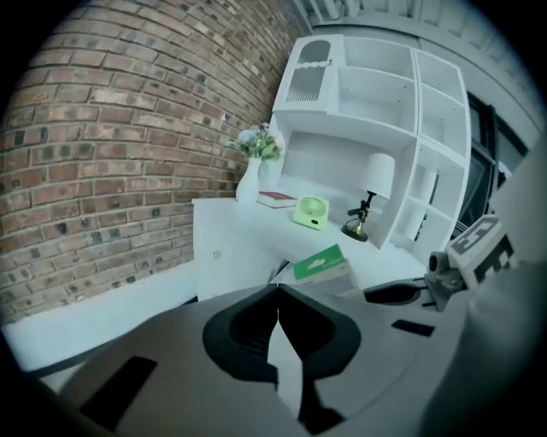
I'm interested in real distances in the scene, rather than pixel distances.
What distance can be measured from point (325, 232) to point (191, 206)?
624 mm

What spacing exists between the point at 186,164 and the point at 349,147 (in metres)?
0.883

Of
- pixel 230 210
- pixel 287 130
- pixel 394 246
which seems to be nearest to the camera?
pixel 230 210

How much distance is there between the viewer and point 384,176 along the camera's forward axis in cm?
41.6

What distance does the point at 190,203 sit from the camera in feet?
1.825

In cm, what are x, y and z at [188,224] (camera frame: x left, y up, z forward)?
(44.5, -2.5, 58.5)

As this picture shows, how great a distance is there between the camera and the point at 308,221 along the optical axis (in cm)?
48.2

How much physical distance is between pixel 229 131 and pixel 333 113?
0.516 meters

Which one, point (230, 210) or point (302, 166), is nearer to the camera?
point (230, 210)

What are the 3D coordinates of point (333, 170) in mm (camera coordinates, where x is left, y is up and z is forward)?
(-363, 310, 750)

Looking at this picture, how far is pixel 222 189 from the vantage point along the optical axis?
27.28 inches

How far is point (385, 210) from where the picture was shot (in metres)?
0.528

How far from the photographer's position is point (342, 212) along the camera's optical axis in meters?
0.772

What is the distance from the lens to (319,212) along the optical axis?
50.9 cm

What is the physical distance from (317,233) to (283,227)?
133mm

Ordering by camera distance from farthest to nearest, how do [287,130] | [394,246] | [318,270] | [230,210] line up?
[287,130]
[394,246]
[230,210]
[318,270]

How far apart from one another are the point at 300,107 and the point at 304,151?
1.056 ft

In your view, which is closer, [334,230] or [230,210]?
[230,210]

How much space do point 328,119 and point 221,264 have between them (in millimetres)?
794

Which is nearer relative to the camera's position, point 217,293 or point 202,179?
point 217,293

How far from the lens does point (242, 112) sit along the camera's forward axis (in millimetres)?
572

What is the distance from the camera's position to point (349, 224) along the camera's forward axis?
75.5 centimetres

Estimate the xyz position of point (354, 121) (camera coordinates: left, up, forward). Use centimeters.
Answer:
(-35.3, 44.4, 45.2)
